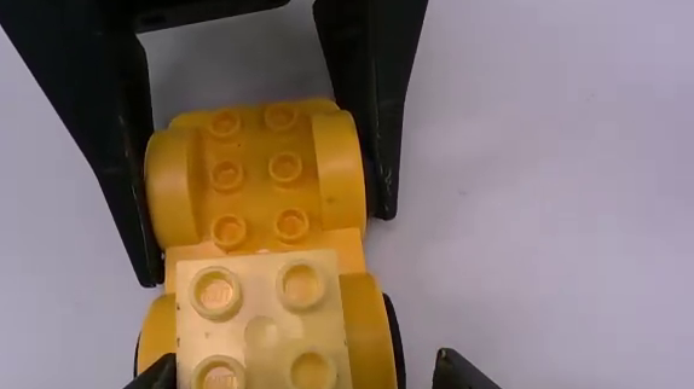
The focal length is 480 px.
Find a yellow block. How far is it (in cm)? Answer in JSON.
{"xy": [265, 379], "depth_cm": 8.8}
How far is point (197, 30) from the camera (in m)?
0.177
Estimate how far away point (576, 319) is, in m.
0.132
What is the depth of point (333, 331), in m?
0.091
